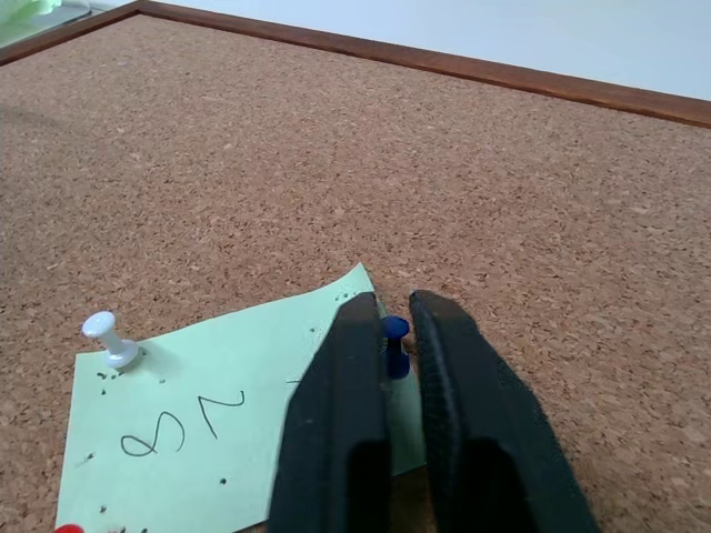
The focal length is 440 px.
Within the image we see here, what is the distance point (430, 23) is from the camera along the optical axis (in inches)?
9.84

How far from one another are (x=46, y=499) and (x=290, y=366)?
0.175ft

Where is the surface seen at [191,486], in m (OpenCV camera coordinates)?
(-0.030, 0.042, 0.083)

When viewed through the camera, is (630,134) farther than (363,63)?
No

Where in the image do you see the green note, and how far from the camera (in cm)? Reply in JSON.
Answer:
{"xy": [223, 422], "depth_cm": 9.2}

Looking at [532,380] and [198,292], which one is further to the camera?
[198,292]

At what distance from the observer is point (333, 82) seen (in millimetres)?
200

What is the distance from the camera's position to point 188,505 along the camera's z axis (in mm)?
81

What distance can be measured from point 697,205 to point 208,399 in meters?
0.150

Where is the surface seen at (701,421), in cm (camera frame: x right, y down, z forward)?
(7.1, 3.1, 8.7)

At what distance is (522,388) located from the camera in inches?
2.71

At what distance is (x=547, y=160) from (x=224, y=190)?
0.368 feet

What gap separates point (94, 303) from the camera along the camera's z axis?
4.63 inches

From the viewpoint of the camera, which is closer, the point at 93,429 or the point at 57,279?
the point at 93,429

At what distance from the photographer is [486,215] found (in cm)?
13.3

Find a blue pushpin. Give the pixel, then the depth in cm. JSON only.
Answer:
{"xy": [393, 334], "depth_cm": 9.4}

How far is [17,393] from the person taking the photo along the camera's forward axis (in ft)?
0.329

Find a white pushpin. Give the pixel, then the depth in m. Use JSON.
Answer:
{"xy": [108, 337], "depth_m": 0.095}

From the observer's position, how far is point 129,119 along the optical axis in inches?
7.43

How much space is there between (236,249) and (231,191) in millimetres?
29
